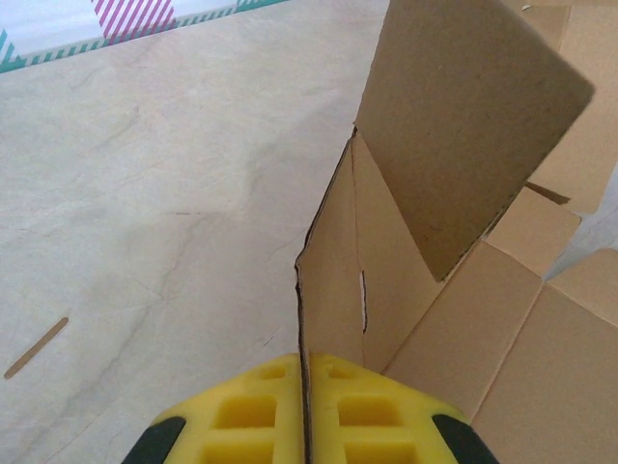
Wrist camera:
Tell me the sideways distance I'd have to cover to line up with the small wooden stick.
14.6 cm to the left
tcp to the small wooden stick along the approach axis, how far
About 10.3 cm
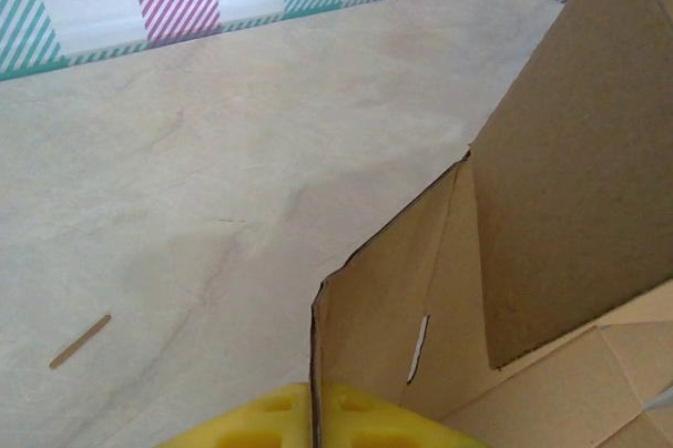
Tell me the sideways distance I'd have to cover to line up with the small wooden stick.
12.1 cm to the left
tcp to the small wooden stick along the approach axis, how far
About 14.0 cm
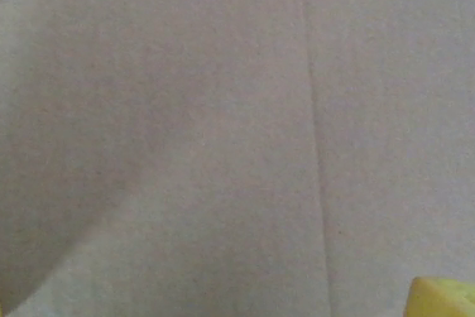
Tell me the sideways distance I'd have to cover to line up with the cardboard at [172, 82].
0.7 cm to the left
tcp to the cardboard at [172, 82] along the approach axis, how far
About 4.5 cm
